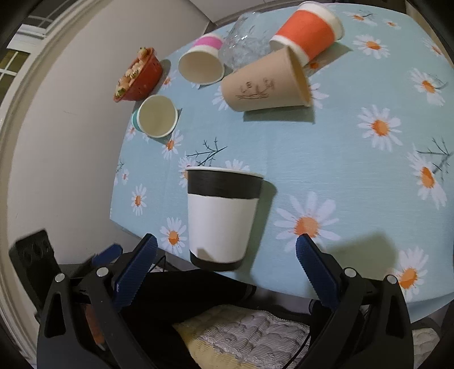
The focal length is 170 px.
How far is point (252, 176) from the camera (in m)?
0.146
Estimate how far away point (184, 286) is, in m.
0.386
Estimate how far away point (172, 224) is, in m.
0.254
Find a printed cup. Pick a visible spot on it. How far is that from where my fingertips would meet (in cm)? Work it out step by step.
Where the fingertips would meet: pixel (226, 236), depth ≈ 12.9 cm
Printed cup: pixel (223, 196), depth ≈ 14.0 cm
Forward = object depth - fingertip depth = 14.0 - 12.9 = 1.1 cm
Right of the fingertips ≈ -0.3 cm
Down from the fingertips ≈ -3.0 cm
Straight-line distance = √(forward² + right² + down²) = √(1.1² + (-0.3)² + (-3.0)²) = 3.2 cm
